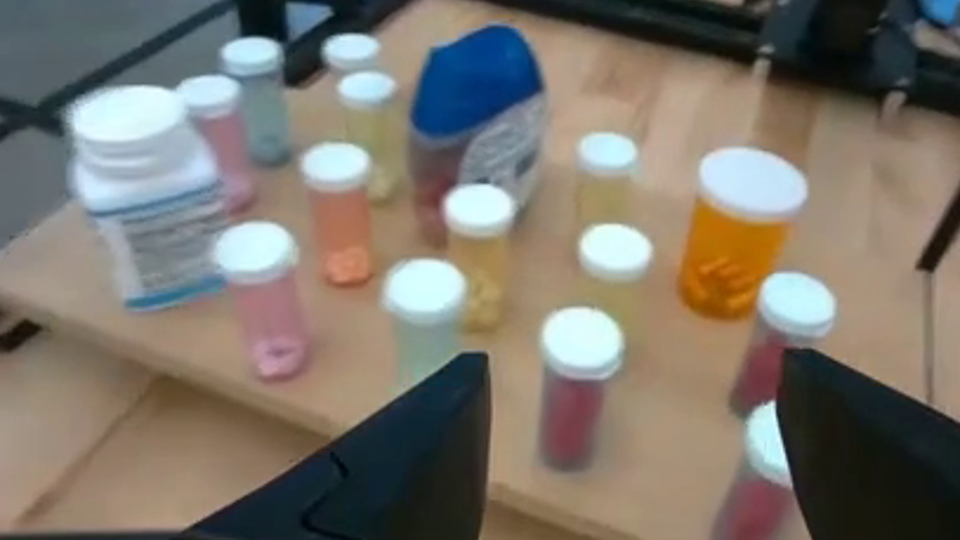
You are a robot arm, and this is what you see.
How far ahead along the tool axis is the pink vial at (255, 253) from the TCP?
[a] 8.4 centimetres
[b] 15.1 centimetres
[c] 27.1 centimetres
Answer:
b
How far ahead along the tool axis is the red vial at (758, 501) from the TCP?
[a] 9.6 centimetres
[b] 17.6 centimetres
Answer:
a
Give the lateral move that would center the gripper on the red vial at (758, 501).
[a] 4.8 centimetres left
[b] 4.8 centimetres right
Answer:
b
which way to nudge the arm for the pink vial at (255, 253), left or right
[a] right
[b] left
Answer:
b
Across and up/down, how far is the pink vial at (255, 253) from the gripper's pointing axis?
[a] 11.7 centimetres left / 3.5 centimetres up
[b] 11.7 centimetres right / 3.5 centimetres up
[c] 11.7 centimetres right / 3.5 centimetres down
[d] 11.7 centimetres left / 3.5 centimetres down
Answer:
d
